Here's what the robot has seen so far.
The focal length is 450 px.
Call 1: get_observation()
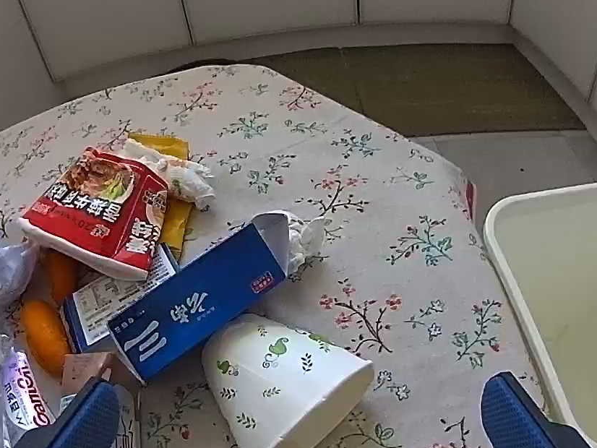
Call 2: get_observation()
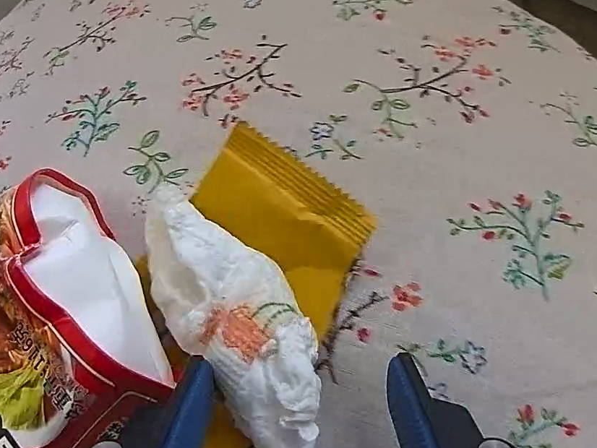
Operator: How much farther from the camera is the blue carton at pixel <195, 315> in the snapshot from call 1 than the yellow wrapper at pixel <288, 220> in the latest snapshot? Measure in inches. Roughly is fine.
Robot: 4 inches
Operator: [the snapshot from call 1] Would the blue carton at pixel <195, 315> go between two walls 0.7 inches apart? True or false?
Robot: false
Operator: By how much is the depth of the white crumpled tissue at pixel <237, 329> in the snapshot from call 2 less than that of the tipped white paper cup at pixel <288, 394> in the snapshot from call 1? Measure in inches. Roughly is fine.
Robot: 4 inches
